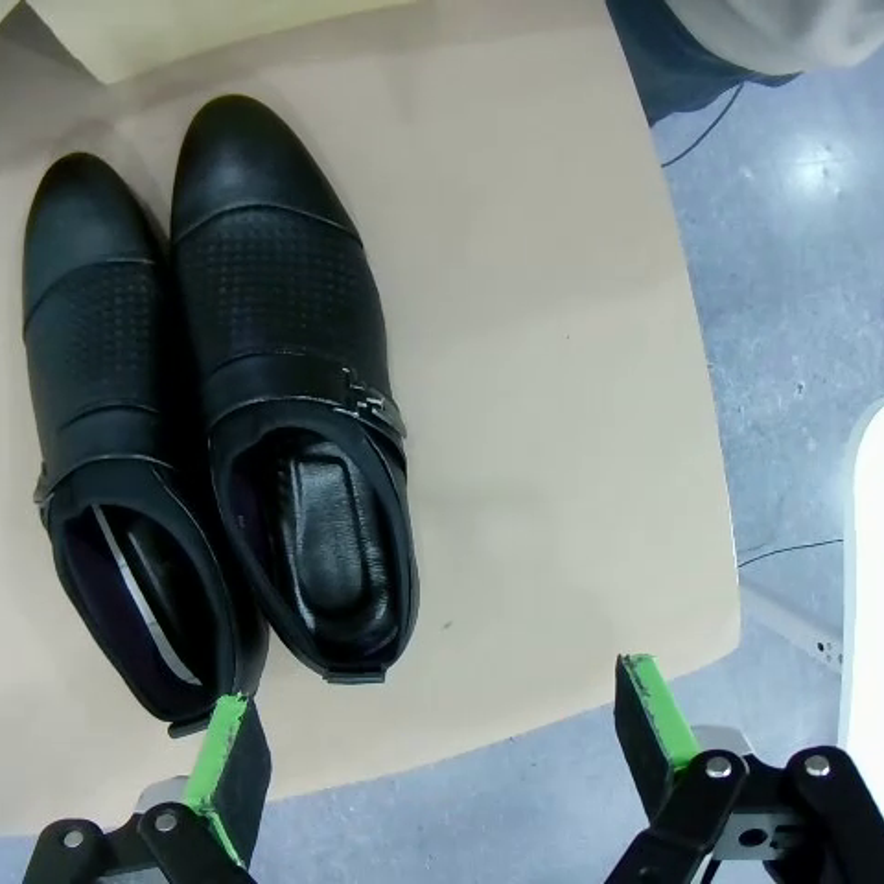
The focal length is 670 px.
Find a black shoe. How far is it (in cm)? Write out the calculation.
Pixel: (277, 286)
Opposite edges: (202, 406), (387, 373)
Apparent size = √((387 - 202)² + (406 - 373)²) = 188 px
True size ≈ 8.0 cm
Distance = focal length · true size / apparent size = 670 · 8.0 / 188 = 28.5 cm
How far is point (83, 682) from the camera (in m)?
0.37
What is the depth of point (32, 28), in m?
0.28
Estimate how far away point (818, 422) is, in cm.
120.4
